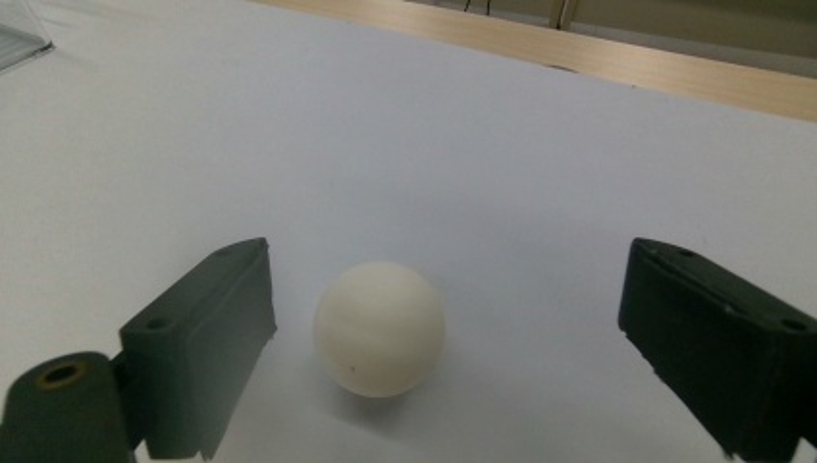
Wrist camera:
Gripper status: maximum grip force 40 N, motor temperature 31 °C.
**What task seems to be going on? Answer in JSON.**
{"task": "grasping the ball", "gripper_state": "open"}

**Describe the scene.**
A small cream-white ball rests on a white surface between two dark gripper fingers. A light wood-colored edge runs along the top of the view, and part of a clear object shows in the upper left corner.

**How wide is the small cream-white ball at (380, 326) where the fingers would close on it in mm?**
~38 mm.

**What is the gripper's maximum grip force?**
40 N

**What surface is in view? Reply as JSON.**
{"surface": "flat tabletop", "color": "white", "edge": "light wood-colored"}

